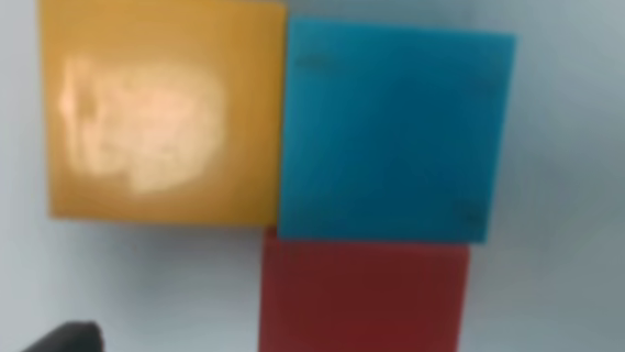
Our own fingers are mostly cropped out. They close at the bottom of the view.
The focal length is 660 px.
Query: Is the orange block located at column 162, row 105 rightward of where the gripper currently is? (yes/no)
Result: no
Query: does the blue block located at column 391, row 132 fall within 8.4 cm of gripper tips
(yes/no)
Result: yes
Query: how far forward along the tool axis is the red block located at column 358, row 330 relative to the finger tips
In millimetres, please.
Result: 15 mm
